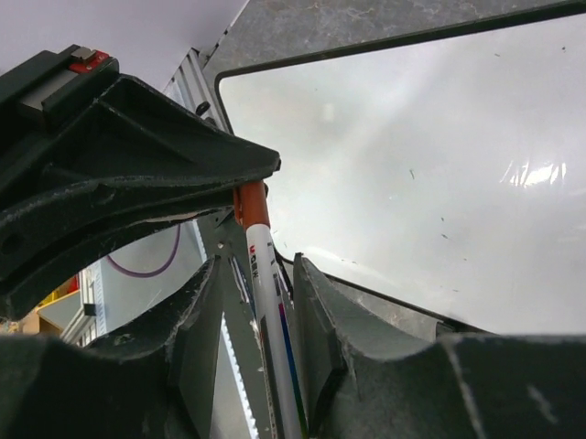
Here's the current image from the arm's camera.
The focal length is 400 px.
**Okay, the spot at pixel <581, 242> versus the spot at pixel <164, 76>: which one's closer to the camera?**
the spot at pixel <581, 242>

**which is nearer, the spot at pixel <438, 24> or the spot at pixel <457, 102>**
the spot at pixel <457, 102>

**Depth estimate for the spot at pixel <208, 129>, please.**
7.0 inches

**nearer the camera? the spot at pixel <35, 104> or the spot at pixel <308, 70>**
the spot at pixel <35, 104>

